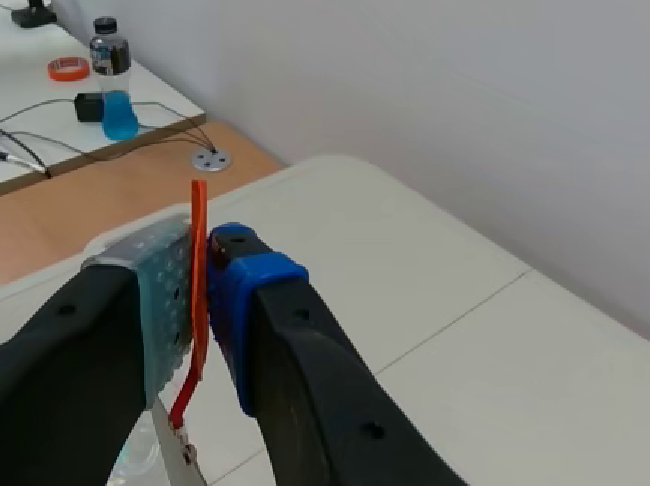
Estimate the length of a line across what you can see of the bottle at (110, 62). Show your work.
Actual size ≈ 22.9 cm
Endpoints: (105, 18), (120, 138)
Size in the image = √((120 - 105)² + (138 - 18)²) = 121 px
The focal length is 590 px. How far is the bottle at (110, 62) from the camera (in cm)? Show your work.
Distance = focal length · actual size / size in the image = 590 · 22.9 / 121 = 111.7 cm
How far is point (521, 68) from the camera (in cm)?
63.1
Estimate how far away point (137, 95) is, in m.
1.270
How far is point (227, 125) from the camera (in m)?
1.198
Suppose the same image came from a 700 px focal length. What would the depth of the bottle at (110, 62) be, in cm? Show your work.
Distance = focal length · actual size / size in the image = 700 · 22.9 / 121 = 132.5 cm
